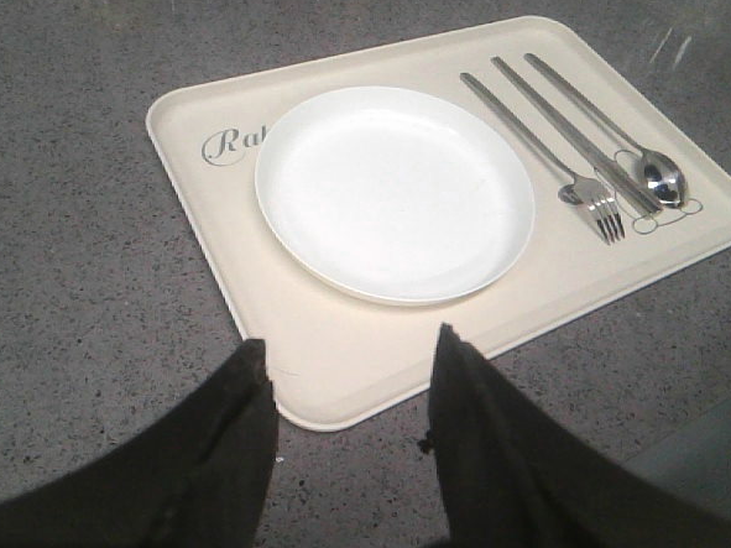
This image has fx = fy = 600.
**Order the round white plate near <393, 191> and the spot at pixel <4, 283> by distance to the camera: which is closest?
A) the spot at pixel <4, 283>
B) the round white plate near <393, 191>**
A) the spot at pixel <4, 283>

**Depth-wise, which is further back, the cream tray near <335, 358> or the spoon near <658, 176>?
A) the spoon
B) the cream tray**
A) the spoon

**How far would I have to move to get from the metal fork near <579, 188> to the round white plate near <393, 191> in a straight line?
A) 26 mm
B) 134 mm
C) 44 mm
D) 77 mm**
B) 134 mm

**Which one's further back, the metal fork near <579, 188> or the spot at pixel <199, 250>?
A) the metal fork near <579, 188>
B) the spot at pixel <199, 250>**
A) the metal fork near <579, 188>

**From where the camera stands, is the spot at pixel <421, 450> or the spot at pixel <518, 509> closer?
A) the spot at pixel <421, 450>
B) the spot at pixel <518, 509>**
B) the spot at pixel <518, 509>

